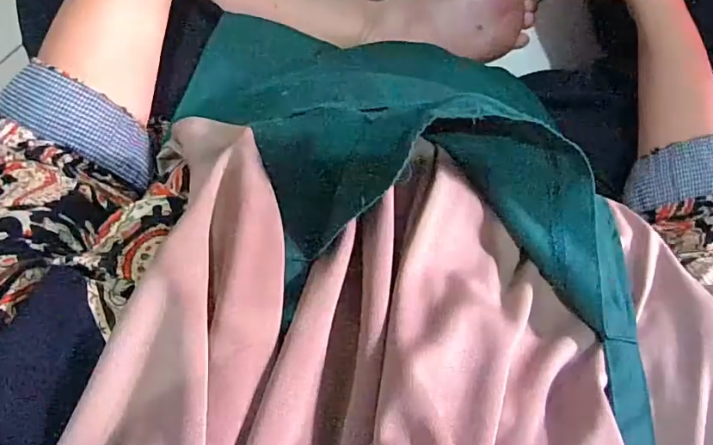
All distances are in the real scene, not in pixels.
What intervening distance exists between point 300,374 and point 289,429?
0.019 metres

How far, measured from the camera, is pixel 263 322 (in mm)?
168

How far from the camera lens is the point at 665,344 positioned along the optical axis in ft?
0.674

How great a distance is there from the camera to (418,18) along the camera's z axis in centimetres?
49.0

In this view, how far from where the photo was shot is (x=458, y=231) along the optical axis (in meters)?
0.221

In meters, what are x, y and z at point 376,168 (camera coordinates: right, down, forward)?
(0.008, -0.021, 0.213)

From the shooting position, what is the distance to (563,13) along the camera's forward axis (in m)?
0.546

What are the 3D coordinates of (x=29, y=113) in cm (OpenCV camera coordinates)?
(-20.9, -6.2, 29.0)

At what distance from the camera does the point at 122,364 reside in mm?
136

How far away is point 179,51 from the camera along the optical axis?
415mm

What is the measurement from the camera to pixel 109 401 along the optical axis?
0.130m

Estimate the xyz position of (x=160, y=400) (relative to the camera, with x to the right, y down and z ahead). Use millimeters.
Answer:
(-51, 51, 133)

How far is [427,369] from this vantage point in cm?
16.4
